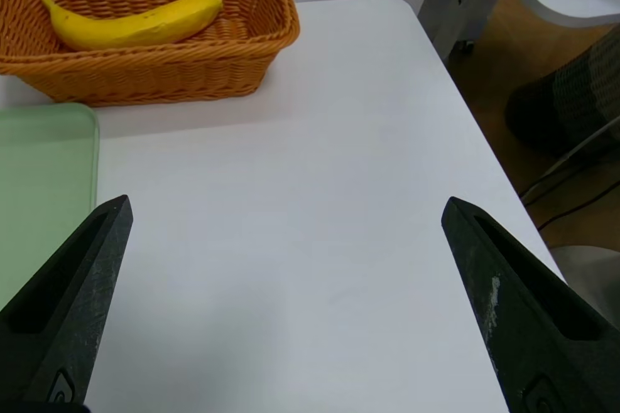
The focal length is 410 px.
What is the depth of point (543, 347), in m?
0.073
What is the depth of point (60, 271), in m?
0.088
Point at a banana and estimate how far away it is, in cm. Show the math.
Location: (170, 22)
Opposite edges: (52, 25), (207, 25)
Size in pixels = 207 − 52 = 155 px
True size ≈ 16.8 cm
Distance from the camera = focal length × true size ÷ size in pixels = 410 × 16.8 ÷ 155 = 44.4 cm
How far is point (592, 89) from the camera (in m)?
1.107
